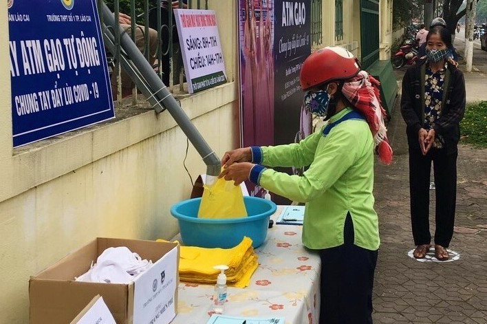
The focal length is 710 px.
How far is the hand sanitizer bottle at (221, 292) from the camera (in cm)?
279.7
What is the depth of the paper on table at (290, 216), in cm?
425.4
